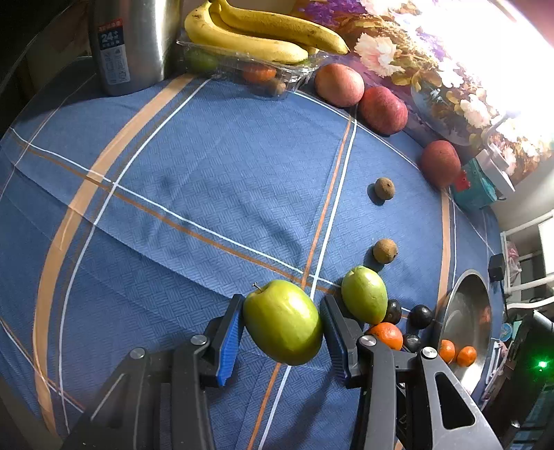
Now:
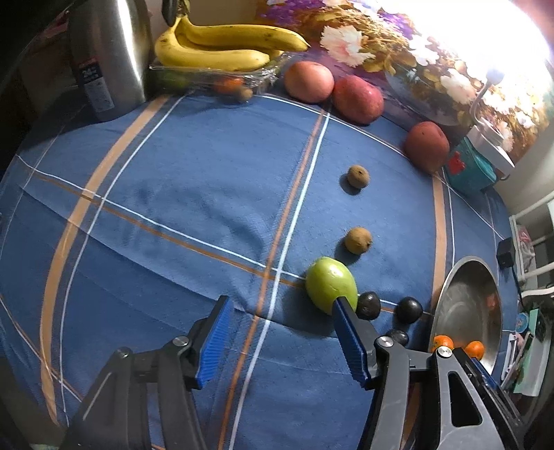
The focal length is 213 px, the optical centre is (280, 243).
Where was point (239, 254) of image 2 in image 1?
[277, 259]
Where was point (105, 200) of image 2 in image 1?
[116, 185]
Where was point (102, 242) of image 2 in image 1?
[113, 235]
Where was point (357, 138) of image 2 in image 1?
[381, 149]
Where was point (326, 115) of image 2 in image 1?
[354, 121]
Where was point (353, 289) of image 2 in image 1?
[385, 297]
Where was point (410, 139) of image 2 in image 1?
[426, 155]
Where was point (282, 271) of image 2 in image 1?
[319, 278]
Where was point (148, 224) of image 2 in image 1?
[172, 218]
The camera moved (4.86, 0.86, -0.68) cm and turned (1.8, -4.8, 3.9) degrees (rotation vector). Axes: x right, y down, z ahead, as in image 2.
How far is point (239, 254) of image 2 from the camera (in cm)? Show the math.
Same point in image 1: (277, 259)
Lens distortion: small
Corrected for the turn = (277, 259) rotated by (-1.8, 4.8, -3.9) degrees = (296, 265)
Shift in x = 296 - 239 = 57 px
Pixels from centre = 296 - 280 = 16 px
Depth = (focal length · move right - pixels from centre · move ahead) / shift = (213 · 4.86 - 16 · (-0.68)) / 57 = (1035.18 - (-10.88)) / 57 = 1046.06 / 57 = 18.4 cm
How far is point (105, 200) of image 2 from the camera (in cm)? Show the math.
Same point in image 1: (116, 185)
Lens distortion: too large to triangulate
Estimated depth ≈ 16.6 cm
